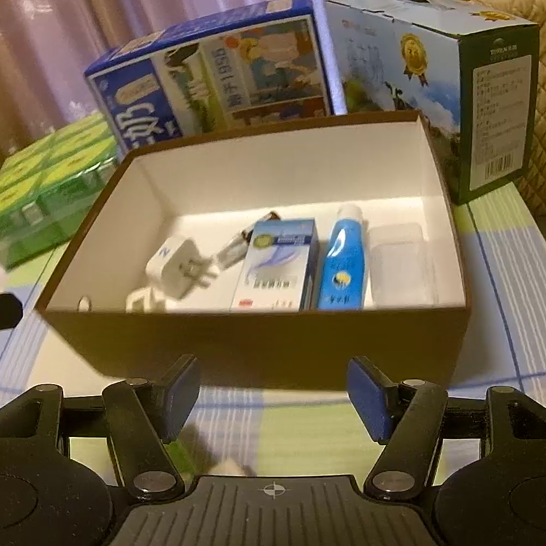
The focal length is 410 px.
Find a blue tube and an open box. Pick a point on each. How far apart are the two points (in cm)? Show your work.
Blue tube: at (341, 266), depth ≈ 39.8 cm
Open box: at (253, 347), depth ≈ 28.7 cm
Offset across the image ≈ 10.0 cm
Depth offset = 39.8 − 28.7 = 11.1 cm
Total distance = √(offset across the image² + depth offset²) = √(10.0² + 11.1²) = 14.9 cm
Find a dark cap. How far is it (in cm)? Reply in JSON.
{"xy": [240, 241], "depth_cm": 44.9}
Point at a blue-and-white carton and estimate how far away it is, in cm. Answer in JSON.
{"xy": [278, 266], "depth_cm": 38.5}
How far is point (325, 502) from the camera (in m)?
0.053
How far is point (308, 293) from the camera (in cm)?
37.9
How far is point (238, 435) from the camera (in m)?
0.324
